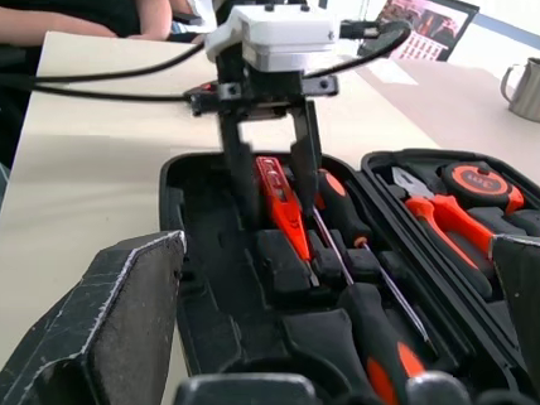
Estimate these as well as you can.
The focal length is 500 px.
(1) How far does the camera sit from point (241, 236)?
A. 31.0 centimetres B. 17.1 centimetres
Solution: A
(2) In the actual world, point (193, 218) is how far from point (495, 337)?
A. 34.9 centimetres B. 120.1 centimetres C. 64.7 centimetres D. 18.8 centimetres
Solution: D
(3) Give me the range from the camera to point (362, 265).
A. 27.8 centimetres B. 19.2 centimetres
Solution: A
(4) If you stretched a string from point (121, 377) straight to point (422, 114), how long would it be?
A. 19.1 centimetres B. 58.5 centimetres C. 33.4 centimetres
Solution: B
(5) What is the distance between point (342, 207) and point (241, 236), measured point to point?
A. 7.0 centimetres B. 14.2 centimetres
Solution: A
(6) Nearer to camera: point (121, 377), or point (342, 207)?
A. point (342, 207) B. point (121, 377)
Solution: B
